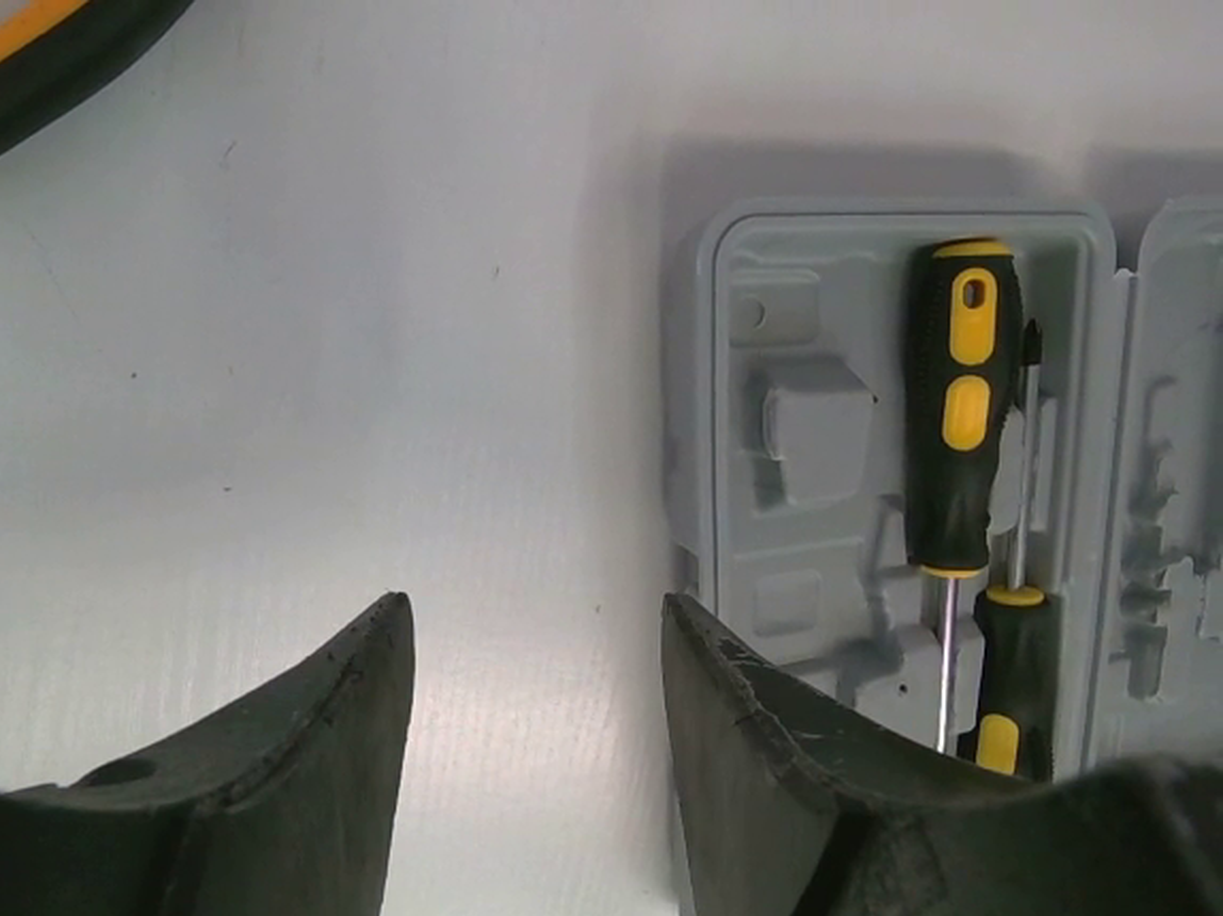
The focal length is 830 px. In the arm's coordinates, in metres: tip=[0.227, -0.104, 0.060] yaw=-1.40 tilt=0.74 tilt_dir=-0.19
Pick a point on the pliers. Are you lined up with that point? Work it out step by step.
Pliers: at (56, 52)
Spot straight below the gripper: (474, 555)
Offset right in the image ≈ -0.074 m
Offset up in the image ≈ 0.097 m
Image right, in the arm's axes = (cos(yaw), sin(yaw)) = (cos(-1.40), sin(-1.40)) = (0.170, -0.985)
Image up, in the arm's axes = (-sin(yaw), cos(yaw)) = (0.985, 0.170)
Move = offset right × image right + offset up × image up = -0.074 × (0.170, -0.985) + 0.097 × (0.985, 0.170) = (0.083, 0.089) m
Goal = tip + move = (0.227, -0.104) + (0.083, 0.089) = (0.310, -0.015) m
Length of the move = √(0.083² + 0.089²) = 0.122 m
Lined up (within 0.02 m)? 0.122 ≥ 0.02, so no
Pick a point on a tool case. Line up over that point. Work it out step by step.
Tool case: at (785, 299)
Spot straight below the gripper: (474, 555)
Offset right in the image ≈ 0.077 m
Offset up in the image ≈ 0.059 m
Image right, in the arm's axes = (cos(yaw), sin(yaw)) = (cos(-1.40), sin(-1.40)) = (0.170, -0.985)
Image up, in the arm's axes = (-sin(yaw), cos(yaw)) = (0.985, 0.170)
Move = offset right × image right + offset up × image up = 0.077 × (0.170, -0.985) + 0.059 × (0.985, 0.170) = (0.071, -0.066) m
Goal = tip + move = (0.227, -0.104) + (0.071, -0.066) = (0.298, -0.170) m
Length of the move = √(0.071² + (-0.066)²) = 0.097 m
Lined up to begin with (within 0.02 m)? 0.097 ≥ 0.02, so no
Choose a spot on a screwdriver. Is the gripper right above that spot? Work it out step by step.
Screwdriver: at (964, 329)
Spot straight below the gripper: (474, 555)
Offset right in the image ≈ 0.114 m
Offset up in the image ≈ 0.051 m
Image right, in the arm's axes = (cos(yaw), sin(yaw)) = (cos(-1.40), sin(-1.40)) = (0.170, -0.985)
Image up, in the arm's axes = (-sin(yaw), cos(yaw)) = (0.985, 0.170)
Move = offset right × image right + offset up × image up = 0.114 × (0.170, -0.985) + 0.051 × (0.985, 0.170) = (0.070, -0.104) m
Goal = tip + move = (0.227, -0.104) + (0.070, -0.104) = (0.297, -0.208) m
Length of the move = √(0.070² + (-0.104)²) = 0.125 m
Lined up (within 0.02 m)? 0.125 ≥ 0.02, so no
